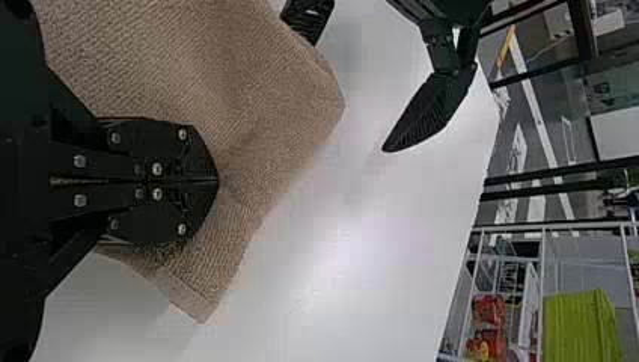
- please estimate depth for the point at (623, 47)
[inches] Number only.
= 267.6
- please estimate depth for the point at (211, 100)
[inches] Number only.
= 7.4
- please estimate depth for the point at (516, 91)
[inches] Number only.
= 170.8
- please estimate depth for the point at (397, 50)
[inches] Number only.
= 16.3
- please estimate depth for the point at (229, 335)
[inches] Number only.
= 8.1
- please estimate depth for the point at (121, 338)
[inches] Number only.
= 6.5
